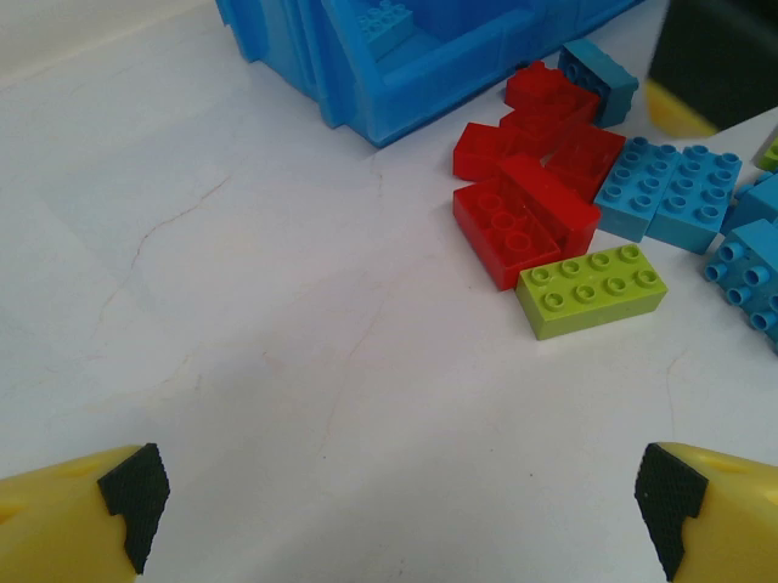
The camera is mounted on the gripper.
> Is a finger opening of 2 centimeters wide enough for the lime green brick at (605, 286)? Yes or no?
no
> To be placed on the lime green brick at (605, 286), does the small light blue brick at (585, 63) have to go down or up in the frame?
down
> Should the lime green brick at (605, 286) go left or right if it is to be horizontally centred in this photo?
left
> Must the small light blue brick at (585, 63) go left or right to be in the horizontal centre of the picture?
left
